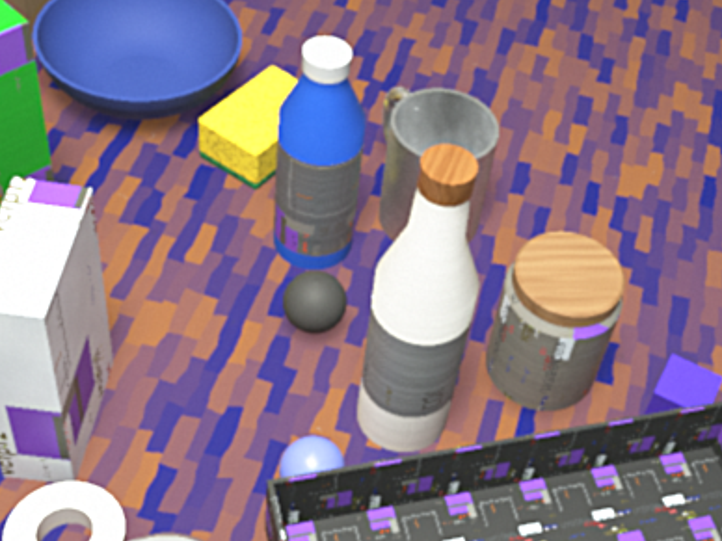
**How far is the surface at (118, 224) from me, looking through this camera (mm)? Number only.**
886

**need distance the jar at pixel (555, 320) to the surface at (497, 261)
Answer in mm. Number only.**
165

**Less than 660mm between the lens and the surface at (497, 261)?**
No

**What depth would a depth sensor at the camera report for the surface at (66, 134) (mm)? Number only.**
941

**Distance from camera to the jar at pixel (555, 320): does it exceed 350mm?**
Yes

